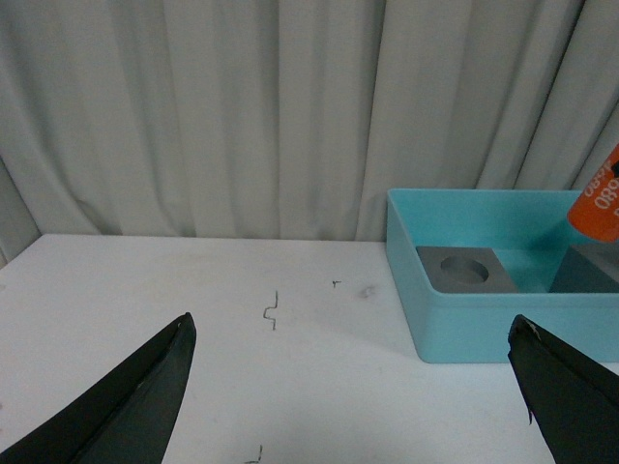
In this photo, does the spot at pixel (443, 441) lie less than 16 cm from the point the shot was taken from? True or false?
False

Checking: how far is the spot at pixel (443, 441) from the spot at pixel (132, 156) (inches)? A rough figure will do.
20

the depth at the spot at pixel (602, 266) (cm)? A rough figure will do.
43

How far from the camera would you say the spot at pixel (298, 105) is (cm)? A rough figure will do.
49

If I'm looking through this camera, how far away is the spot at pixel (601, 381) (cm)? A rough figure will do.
7

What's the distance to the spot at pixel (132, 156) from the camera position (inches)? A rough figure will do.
21

